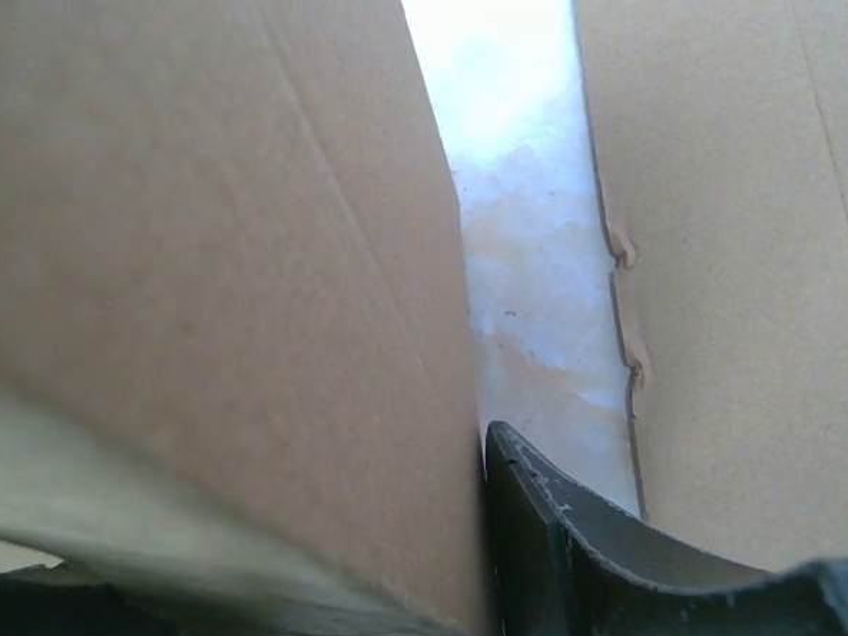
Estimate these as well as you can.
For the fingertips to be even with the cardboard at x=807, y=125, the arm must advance 7.5 cm.
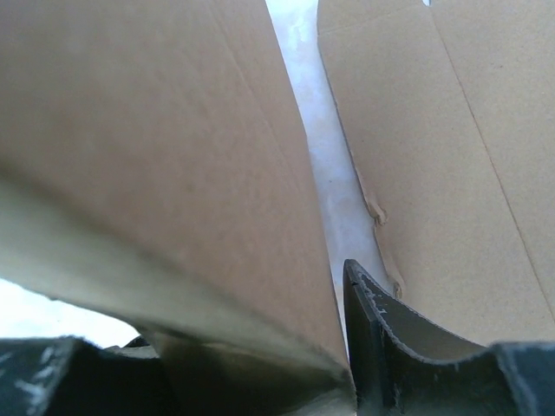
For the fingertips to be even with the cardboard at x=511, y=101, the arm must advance 7.0 cm.
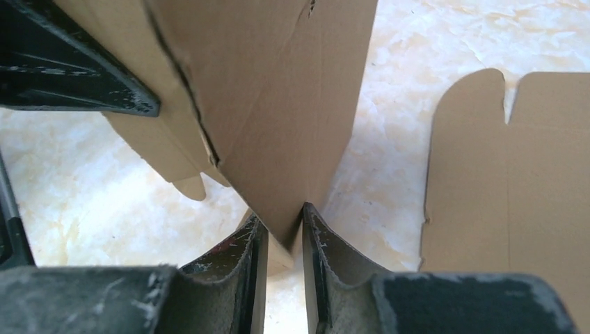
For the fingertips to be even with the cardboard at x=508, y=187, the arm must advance 6.0 cm.
